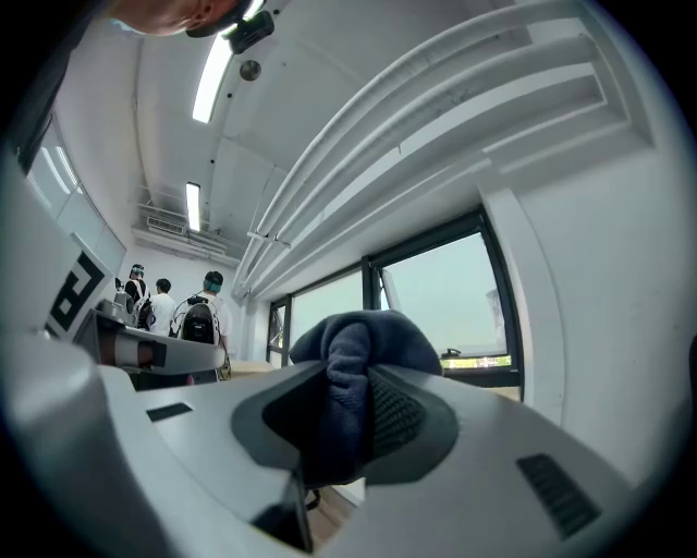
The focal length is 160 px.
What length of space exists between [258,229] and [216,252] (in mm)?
2756

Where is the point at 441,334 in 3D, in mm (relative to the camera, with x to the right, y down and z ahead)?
(638, 379, 1038)

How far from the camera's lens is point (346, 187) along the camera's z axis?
40.70 inches

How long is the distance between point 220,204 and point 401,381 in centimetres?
343.2

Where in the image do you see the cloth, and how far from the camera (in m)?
(354, 361), 0.092 m

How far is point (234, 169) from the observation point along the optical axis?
67.87 inches

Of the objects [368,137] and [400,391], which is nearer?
[400,391]

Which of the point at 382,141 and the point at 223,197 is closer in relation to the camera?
the point at 382,141

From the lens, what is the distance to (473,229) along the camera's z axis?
30.81 inches

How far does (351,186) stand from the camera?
1030 mm

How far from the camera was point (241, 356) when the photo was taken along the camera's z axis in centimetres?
278.7

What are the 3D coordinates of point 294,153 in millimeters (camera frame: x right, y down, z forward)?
(-671, -1521, 1621)

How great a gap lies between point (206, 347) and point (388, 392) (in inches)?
6.75

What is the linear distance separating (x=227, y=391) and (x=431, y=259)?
3.972 feet

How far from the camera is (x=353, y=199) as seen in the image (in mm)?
1047

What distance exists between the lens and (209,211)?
2.366 metres

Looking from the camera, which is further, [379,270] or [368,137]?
[379,270]

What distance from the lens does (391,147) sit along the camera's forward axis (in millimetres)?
686
